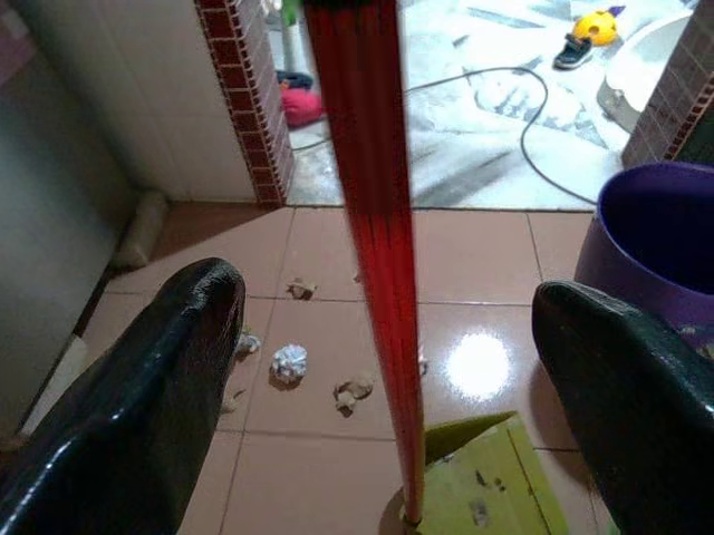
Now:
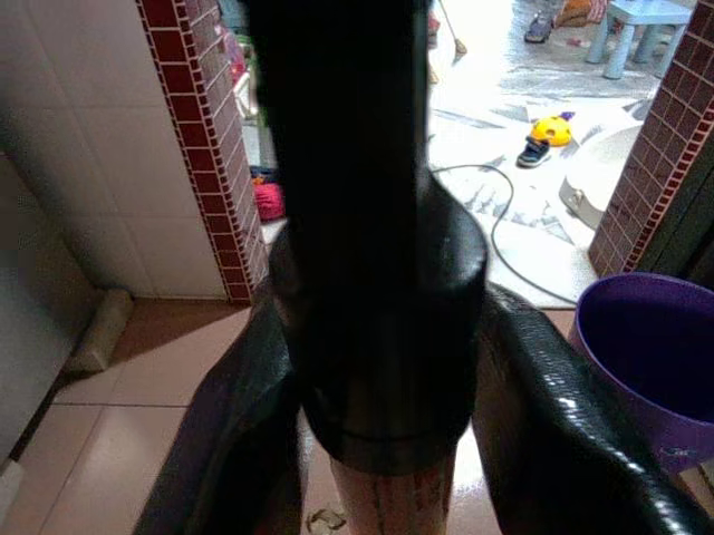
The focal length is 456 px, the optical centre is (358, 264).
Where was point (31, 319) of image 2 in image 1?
[79, 211]
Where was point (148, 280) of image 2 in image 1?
[182, 182]
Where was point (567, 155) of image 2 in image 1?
[609, 55]
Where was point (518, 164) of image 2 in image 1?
[555, 66]
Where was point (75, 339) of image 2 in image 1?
[118, 236]
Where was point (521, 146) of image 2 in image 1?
[560, 46]
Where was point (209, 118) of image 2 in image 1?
[232, 6]
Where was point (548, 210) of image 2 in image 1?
[583, 113]
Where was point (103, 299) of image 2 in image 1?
[140, 200]
